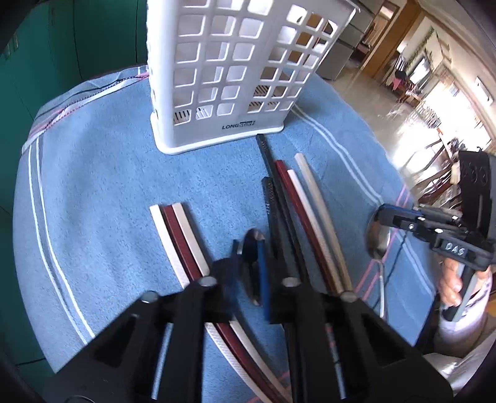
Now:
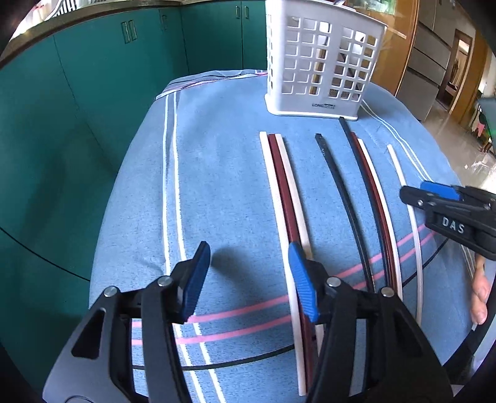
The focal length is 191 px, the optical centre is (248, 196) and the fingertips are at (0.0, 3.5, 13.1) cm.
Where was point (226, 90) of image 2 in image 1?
[97, 121]
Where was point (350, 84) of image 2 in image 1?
[282, 90]
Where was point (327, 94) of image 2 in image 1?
[245, 110]
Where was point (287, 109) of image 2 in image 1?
[184, 142]
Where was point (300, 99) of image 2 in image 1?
[203, 125]
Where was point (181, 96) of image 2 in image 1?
[45, 146]
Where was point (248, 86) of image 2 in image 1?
[127, 104]
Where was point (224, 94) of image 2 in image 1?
[95, 128]
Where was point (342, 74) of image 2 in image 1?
[271, 79]
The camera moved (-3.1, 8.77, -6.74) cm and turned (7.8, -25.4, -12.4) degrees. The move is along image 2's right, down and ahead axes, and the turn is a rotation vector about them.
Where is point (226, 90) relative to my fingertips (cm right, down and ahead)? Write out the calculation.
In image 1: (97, 121)
Lens distortion: too large to triangulate
Estimated depth ~ 26.7 cm
Right of the camera ~ -3.4 cm
Down from the camera ~ -16.7 cm
From the fingertips = (right, down, depth) - fingertips = (-3.4, -16.7, 26.7) - (0.0, 3.5, 13.1) = (-3.4, -20.2, 13.6) cm
Would the fingertips close on that exact spot? no
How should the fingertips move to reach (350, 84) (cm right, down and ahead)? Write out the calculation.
In image 1: (282, 90)
Lens distortion: too large to triangulate
Estimated depth ~ 18.9 cm
Right of the camera ~ 13.3 cm
Down from the camera ~ -14.6 cm
From the fingertips = (right, down, depth) - fingertips = (13.3, -14.6, 18.9) - (0.0, 3.5, 13.1) = (13.3, -18.1, 5.8) cm
Would the fingertips close on that exact spot? no
